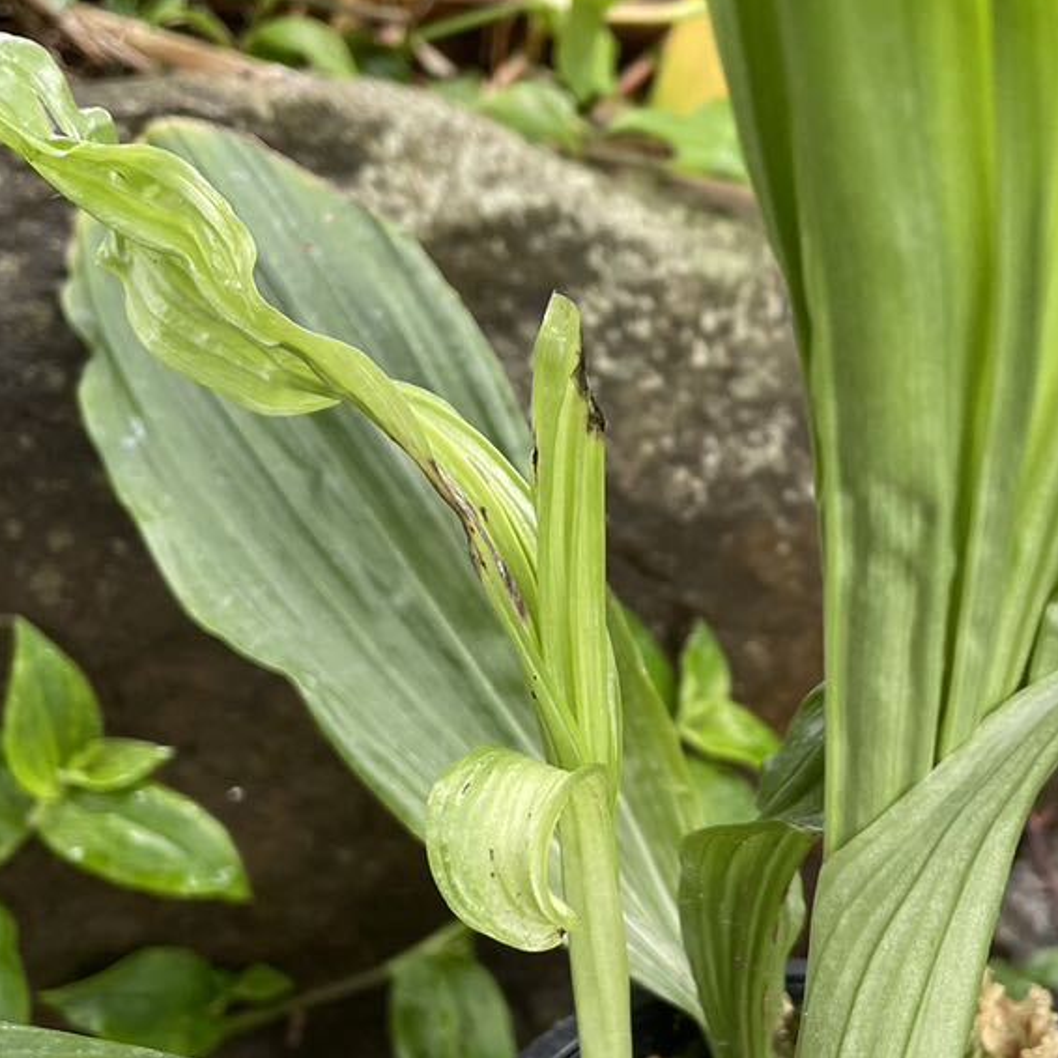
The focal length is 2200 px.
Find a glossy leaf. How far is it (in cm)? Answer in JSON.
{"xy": [391, 522], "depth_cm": 40.4}
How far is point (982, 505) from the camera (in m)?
0.25
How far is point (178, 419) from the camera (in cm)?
41.0
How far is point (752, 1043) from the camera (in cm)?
36.6
